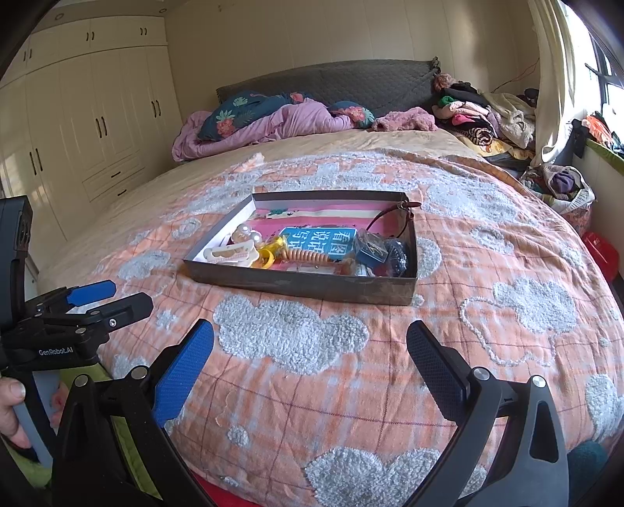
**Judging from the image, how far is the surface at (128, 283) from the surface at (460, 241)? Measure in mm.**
about 562 millimetres

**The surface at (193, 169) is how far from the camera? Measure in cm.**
about 118.9 centimetres

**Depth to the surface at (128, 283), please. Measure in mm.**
about 347 millimetres

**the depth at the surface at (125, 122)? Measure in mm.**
about 1580 millimetres

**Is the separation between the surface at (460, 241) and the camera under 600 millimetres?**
yes

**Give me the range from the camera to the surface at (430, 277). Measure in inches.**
about 10.3 inches

